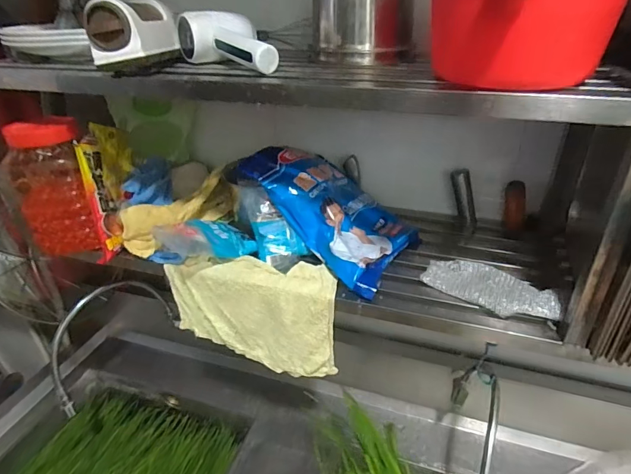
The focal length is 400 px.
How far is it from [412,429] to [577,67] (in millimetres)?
809

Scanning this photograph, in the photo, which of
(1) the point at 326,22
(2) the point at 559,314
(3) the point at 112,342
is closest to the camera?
(2) the point at 559,314

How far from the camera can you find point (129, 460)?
0.97 m

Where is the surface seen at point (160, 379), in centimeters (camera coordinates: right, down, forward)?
(-41.5, 38.2, 110.0)

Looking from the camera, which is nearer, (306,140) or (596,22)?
(596,22)

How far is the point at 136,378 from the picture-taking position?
1.09 meters

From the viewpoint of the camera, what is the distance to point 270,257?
0.64 metres

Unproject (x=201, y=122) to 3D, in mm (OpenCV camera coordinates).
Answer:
(-241, -242, 866)

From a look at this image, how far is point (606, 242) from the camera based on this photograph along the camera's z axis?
40.7cm

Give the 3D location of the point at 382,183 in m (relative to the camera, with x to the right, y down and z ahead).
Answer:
(0.167, -0.134, 1.001)

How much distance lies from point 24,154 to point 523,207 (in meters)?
0.81

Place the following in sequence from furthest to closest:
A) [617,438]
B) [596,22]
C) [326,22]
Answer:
[617,438] > [326,22] > [596,22]

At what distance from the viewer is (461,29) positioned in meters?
0.37

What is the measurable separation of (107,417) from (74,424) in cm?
7.4

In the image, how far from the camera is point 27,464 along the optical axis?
37.49 inches

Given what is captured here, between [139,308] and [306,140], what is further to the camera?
[139,308]

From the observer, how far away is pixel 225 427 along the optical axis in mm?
1025

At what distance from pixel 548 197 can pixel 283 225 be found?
17.79 inches

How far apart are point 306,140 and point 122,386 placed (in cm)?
79.2

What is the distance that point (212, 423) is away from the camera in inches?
40.86

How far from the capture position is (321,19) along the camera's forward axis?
0.56 meters

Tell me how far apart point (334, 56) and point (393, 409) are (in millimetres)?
778

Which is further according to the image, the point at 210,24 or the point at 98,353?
the point at 98,353
